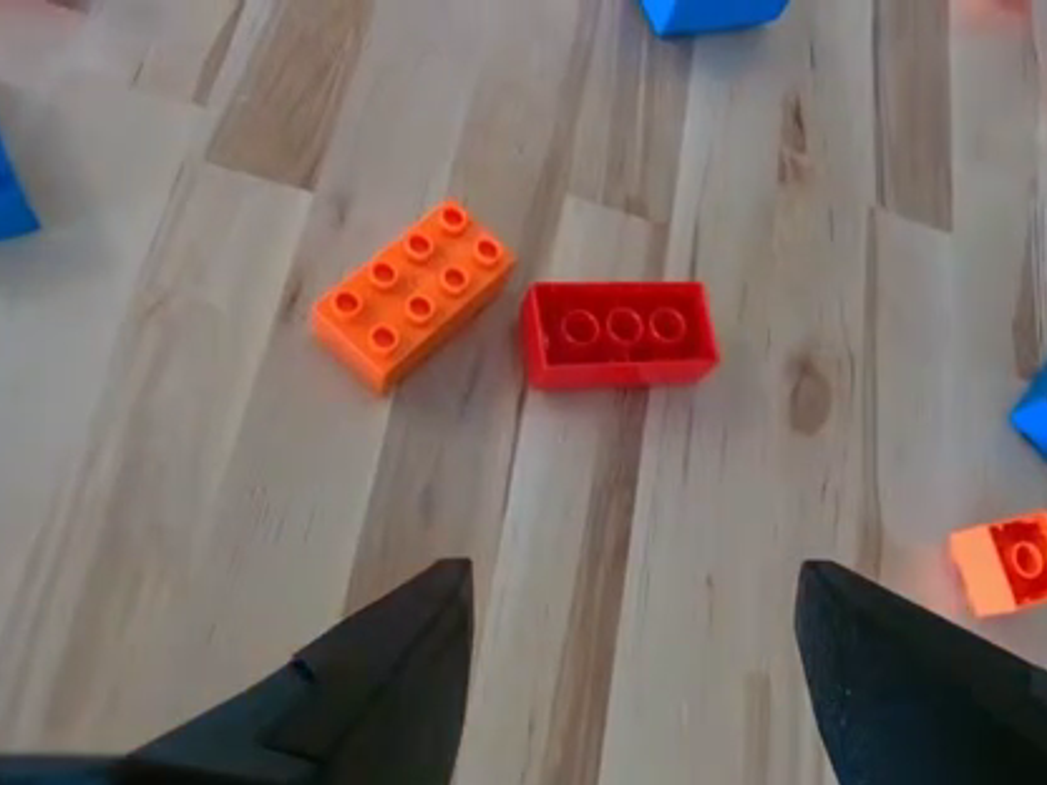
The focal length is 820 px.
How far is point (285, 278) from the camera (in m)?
0.28
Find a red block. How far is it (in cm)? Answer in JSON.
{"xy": [610, 335], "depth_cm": 27.6}
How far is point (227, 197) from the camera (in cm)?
27.8
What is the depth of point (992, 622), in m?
0.32
